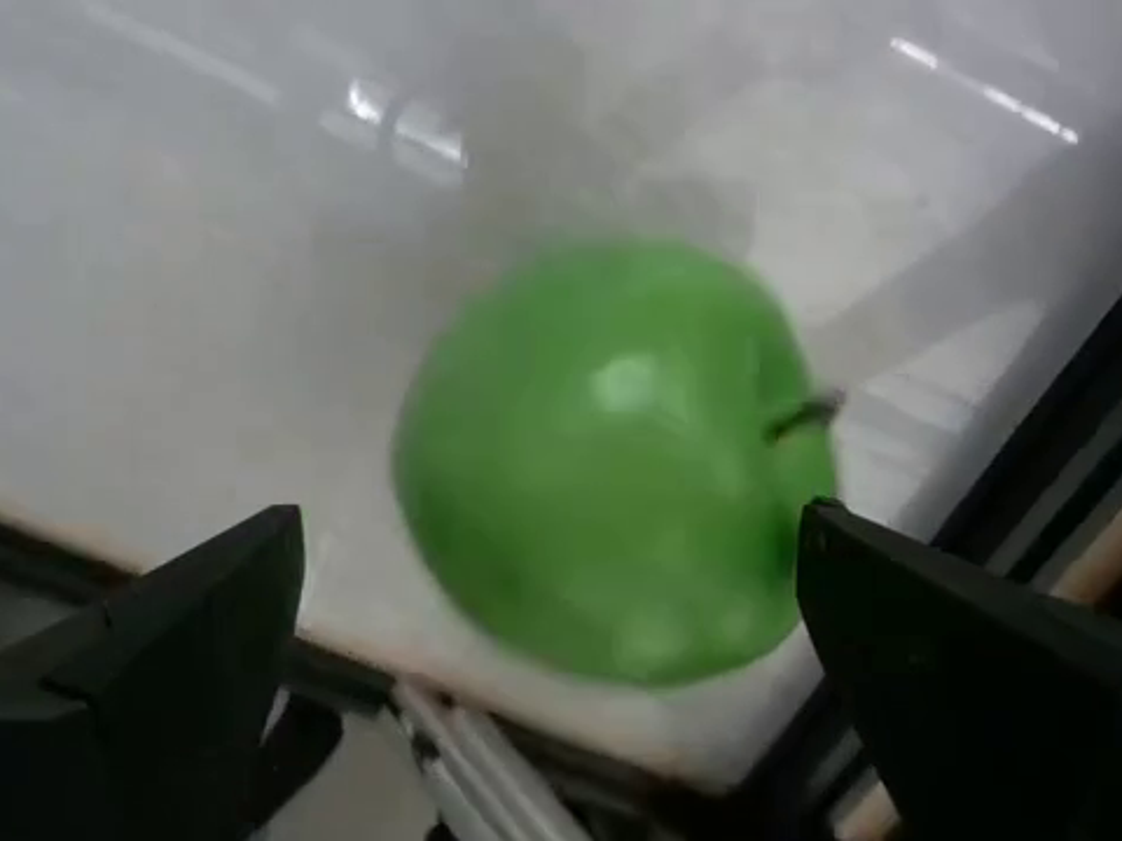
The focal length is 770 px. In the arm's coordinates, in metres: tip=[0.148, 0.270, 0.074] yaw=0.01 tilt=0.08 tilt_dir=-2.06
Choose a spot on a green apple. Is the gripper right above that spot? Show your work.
Green apple: pixel (604, 456)
Where the gripper would land: (567, 537)
Offset right in the image ~ 0.005 m
Offset up in the image ~ 0.012 m
Image right, in the arm's axes = (cos(yaw), sin(yaw)) = (cos(0.01), sin(0.01)) = (1.000, 0.010)
Image up, in the arm's axes = (-sin(yaw), cos(yaw)) = (-0.010, 1.000)
Move = offset right * image right + offset up * image up = 0.005 * (1.000, 0.010) + 0.012 * (-0.010, 1.000) = (0.005, 0.012) m
Goal = tip + move = (0.148, 0.270) + (0.005, 0.012) = (0.153, 0.282) m
Distance to move = sqrt(0.005**2 + 0.012**2) = 0.013 m
Lined up (within 0.02 m)? 0.013 < 0.02, so yes
